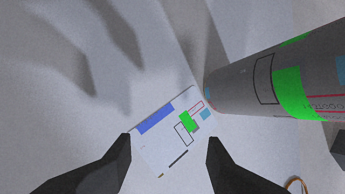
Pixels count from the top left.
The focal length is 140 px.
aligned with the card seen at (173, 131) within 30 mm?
Yes

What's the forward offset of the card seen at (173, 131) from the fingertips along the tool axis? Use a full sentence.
Counting only the direction the gripper points, the card seen at (173, 131) is ahead of the jaw tips by 4.5 cm.

